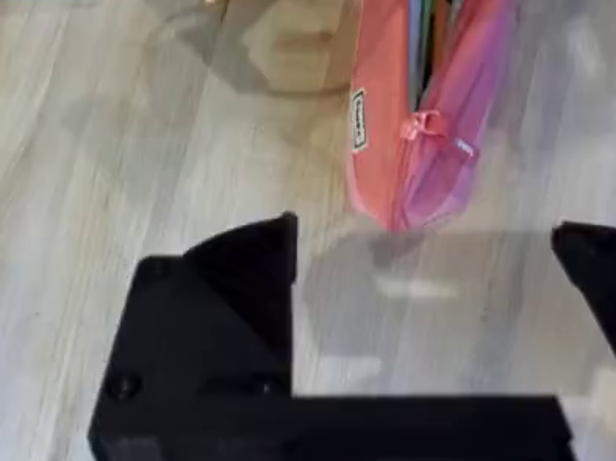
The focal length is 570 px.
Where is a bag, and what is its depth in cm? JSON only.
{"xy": [415, 147], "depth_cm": 30.5}
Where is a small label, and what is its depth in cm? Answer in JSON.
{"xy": [358, 132], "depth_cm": 34.8}
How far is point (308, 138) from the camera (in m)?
0.406
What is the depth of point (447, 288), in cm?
36.8
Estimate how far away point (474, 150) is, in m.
0.350
